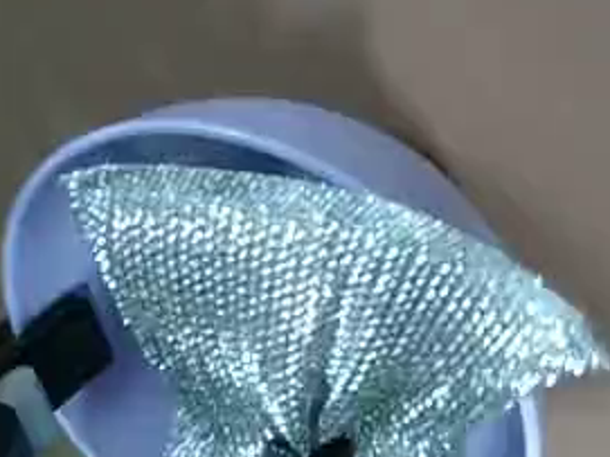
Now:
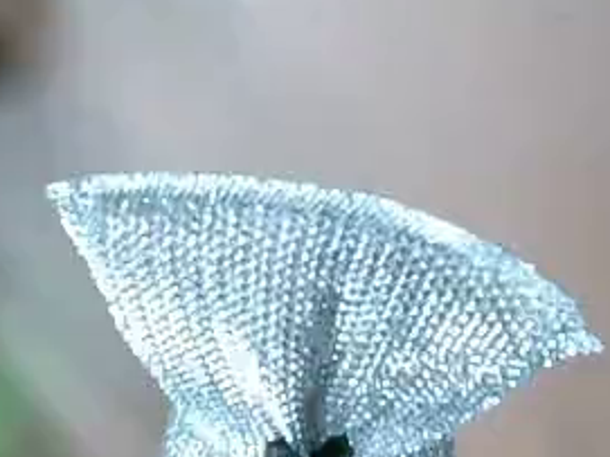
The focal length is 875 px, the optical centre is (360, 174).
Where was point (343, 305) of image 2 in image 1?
moved
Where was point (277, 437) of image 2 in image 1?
moved
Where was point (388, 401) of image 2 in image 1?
moved
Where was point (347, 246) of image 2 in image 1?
moved
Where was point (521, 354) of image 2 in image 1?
moved
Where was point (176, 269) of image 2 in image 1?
moved
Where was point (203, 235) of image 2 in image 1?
moved
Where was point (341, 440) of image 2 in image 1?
moved
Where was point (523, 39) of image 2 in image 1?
out of view
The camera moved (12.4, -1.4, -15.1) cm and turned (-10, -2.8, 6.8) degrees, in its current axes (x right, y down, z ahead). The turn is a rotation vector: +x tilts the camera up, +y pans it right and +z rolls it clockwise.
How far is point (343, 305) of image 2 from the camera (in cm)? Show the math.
Match in image 1: it moved, so can't triangulate
Depth ≈ 14.4 cm
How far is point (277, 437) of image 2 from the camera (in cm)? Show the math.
Match in image 1: it moved, so can't triangulate
Depth ≈ 14.6 cm
